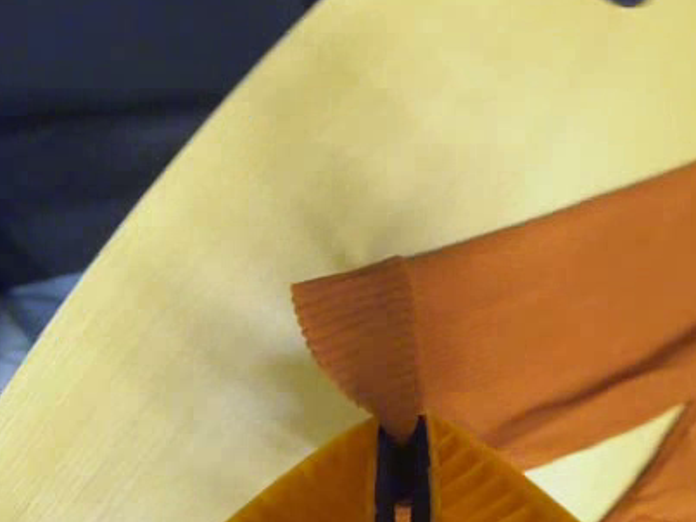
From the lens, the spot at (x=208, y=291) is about 263 mm away.
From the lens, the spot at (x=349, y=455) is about 131 mm away.
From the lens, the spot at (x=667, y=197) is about 272 mm away.
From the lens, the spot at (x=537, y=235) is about 269 mm away.
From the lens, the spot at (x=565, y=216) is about 271 mm away.
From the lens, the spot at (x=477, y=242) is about 269 mm away.
